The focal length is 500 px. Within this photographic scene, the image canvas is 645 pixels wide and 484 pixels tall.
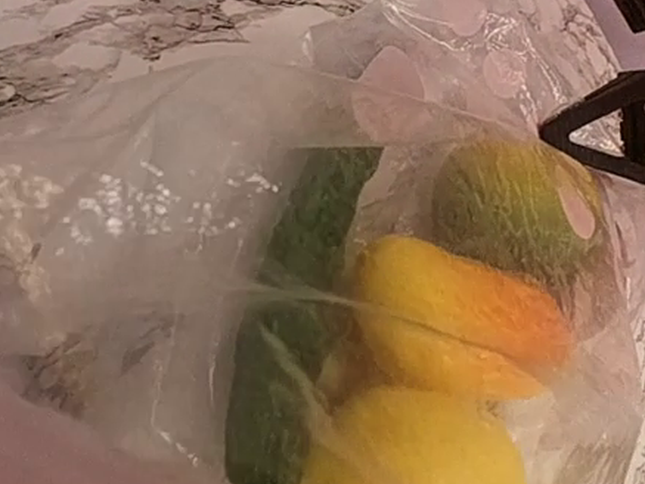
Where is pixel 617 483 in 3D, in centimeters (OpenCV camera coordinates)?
(21.1, 16.8, 28.2)

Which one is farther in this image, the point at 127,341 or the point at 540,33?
the point at 540,33

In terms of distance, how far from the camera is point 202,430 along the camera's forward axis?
150 millimetres

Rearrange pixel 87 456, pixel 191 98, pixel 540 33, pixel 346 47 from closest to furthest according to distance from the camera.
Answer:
pixel 87 456, pixel 191 98, pixel 346 47, pixel 540 33

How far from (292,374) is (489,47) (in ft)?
0.86

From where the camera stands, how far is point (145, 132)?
167 mm

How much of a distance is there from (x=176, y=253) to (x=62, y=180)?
46mm

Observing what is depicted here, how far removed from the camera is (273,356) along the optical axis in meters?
0.16

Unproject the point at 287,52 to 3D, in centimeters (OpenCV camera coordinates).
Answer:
(-1.6, -8.6, 21.4)

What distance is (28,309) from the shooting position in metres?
0.13

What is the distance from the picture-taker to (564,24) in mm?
414

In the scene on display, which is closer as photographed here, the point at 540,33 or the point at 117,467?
the point at 117,467

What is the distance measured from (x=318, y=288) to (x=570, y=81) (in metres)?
0.33

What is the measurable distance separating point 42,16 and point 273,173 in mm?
111

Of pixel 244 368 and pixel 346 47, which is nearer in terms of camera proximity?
pixel 244 368

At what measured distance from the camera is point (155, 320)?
0.15m

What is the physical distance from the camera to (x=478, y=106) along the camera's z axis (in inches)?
11.03

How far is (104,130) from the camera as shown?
0.521 feet

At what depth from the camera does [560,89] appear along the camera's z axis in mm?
359

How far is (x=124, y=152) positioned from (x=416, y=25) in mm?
192

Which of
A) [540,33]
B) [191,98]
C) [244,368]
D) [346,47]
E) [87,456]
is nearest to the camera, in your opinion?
[87,456]

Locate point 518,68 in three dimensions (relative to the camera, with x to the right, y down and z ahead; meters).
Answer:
(0.141, -0.124, 0.325)

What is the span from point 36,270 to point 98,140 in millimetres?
49
